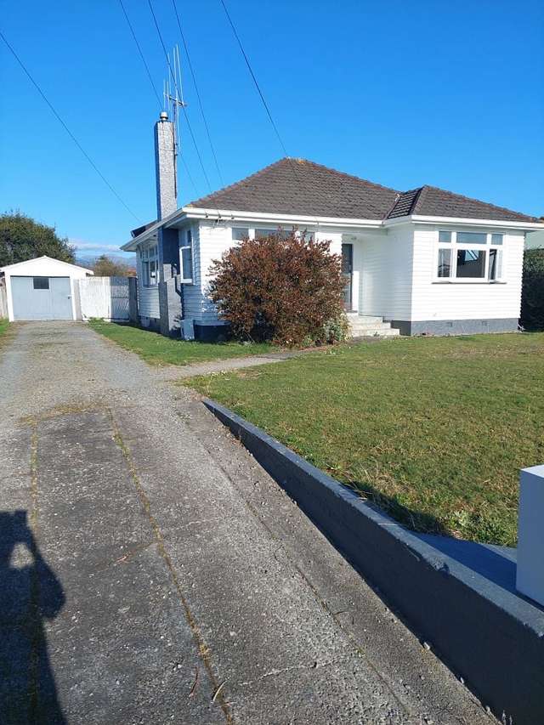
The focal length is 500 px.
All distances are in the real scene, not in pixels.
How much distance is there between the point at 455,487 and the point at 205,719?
7.56 ft

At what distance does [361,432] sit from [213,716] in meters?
3.11

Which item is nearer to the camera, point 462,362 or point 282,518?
point 282,518

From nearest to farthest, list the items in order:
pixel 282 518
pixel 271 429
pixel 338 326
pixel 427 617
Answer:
pixel 427 617 < pixel 282 518 < pixel 271 429 < pixel 338 326

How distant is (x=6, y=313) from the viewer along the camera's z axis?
25656 millimetres

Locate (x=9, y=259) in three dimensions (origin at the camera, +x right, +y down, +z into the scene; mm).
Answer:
(-23252, -9120, 44125)

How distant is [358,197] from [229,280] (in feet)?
22.1

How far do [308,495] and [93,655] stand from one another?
1.87 meters

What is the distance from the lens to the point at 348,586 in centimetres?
291

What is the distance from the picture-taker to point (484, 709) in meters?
2.09

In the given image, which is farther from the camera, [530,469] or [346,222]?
[346,222]

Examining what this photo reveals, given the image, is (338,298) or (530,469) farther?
(338,298)

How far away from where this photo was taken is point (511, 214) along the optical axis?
1557cm

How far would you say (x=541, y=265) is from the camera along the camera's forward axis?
54.6 feet

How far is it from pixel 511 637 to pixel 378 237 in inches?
579

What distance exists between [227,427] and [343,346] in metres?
6.72

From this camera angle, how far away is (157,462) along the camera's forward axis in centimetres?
463

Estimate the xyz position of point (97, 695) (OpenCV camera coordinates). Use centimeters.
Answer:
(-75, 142, 212)

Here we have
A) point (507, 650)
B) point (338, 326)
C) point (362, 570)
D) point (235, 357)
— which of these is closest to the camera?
point (507, 650)

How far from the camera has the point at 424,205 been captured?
1468 cm

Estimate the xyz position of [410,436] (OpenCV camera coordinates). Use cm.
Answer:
(129, 69, 463)

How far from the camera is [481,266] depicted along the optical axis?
50.6 feet

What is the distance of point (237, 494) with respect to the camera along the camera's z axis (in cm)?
407
